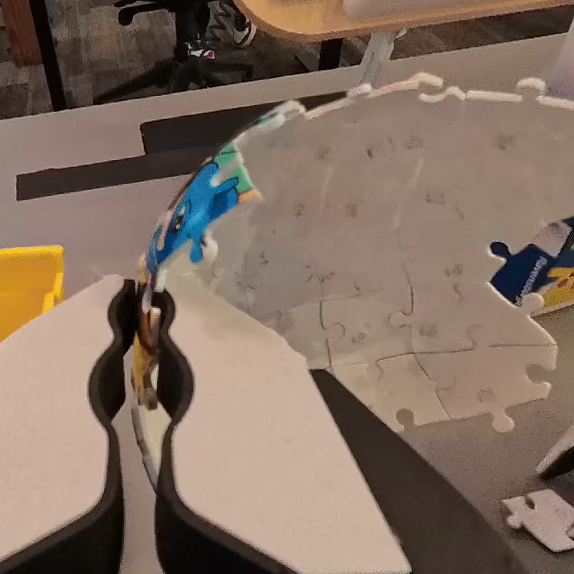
(1) Compare the point at column 100, row 160 with the point at column 510, row 441: which one is closer to the camera? Reply in plain English.
Solution: Of the point at column 100, row 160 and the point at column 510, row 441, the lower depth value goes to the point at column 510, row 441.
(2) Find the depth of the point at column 123, row 40. Reply in plain English.
Solution: The camera is separated from the point at column 123, row 40 by 268 centimeters.
(3) From this vantage point, how far off is the point at column 129, row 551? Reply in plain English.
Solution: From the lens, the point at column 129, row 551 is about 25 centimeters away.
(4) Please report the distance between the lens and the point at column 388, row 204. Reply in plain English.
Solution: Relative to the camera, the point at column 388, row 204 sits at a depth of 17 centimeters.
